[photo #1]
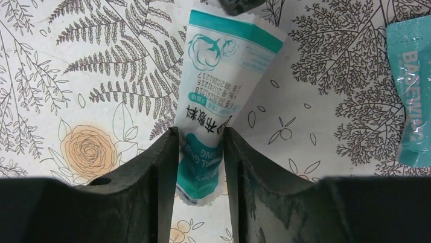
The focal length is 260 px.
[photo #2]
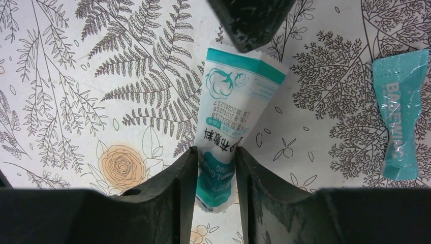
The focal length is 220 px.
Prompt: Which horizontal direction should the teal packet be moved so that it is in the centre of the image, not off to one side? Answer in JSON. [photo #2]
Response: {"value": "left"}

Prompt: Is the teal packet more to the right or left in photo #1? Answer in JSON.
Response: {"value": "right"}

